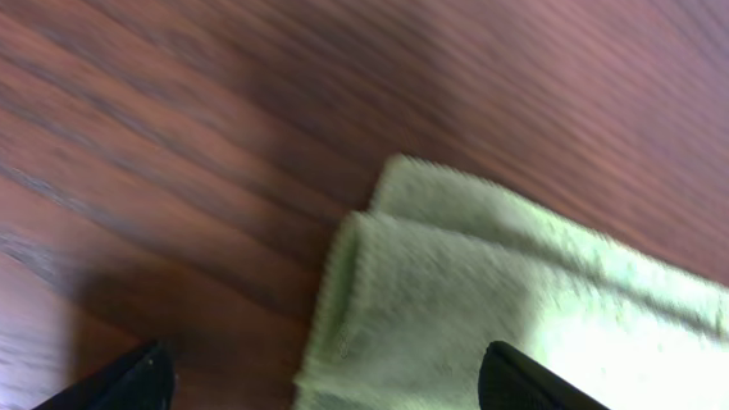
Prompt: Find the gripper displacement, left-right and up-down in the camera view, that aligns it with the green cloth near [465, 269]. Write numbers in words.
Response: right by four centimetres, then up by zero centimetres

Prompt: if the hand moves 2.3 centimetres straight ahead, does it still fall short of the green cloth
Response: yes

